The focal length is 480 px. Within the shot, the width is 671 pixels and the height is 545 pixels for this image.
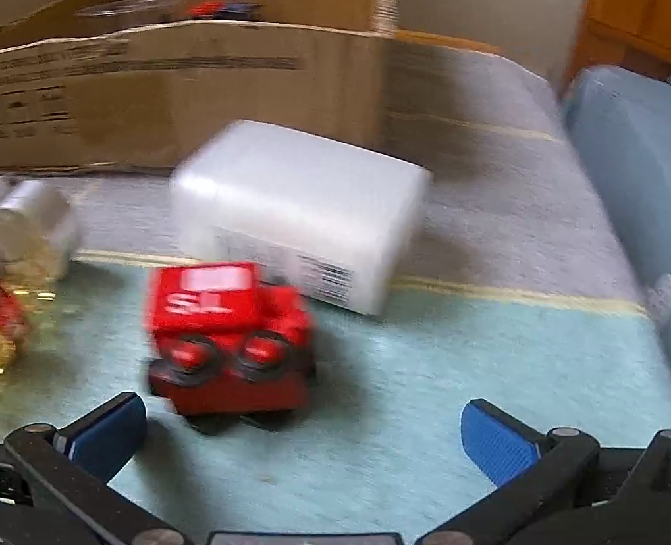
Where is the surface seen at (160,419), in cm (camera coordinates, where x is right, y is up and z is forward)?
(-5.7, -4.8, 14.8)

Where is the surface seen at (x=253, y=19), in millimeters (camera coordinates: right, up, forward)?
(-64, 205, 356)

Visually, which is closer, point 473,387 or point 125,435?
point 125,435

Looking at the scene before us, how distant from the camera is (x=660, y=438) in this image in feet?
0.26

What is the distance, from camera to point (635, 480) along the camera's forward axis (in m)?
0.07

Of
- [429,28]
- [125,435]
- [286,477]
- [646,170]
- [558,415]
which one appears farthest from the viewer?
[429,28]

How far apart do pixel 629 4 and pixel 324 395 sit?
1.00m

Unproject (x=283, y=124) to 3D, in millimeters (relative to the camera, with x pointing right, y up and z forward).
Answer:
(-23, 68, 218)

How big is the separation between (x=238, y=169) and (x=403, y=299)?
81 mm

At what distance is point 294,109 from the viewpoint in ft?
0.70

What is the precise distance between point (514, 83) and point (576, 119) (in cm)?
60.2

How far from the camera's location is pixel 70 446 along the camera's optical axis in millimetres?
88

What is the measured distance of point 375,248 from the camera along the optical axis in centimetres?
16.2

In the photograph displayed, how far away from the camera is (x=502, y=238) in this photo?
22.6 centimetres

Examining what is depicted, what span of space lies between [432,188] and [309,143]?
0.08 metres

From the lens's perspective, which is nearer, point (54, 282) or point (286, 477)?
point (286, 477)

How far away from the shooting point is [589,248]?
0.23 metres

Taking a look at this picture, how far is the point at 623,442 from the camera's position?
0.15 metres

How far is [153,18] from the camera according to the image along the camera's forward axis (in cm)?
31.1

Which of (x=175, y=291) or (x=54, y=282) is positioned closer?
(x=175, y=291)

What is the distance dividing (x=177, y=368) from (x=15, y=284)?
7.6 cm

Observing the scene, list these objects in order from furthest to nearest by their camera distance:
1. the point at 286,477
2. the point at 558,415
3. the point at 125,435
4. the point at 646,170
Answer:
the point at 646,170, the point at 558,415, the point at 286,477, the point at 125,435

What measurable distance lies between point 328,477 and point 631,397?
0.12 metres
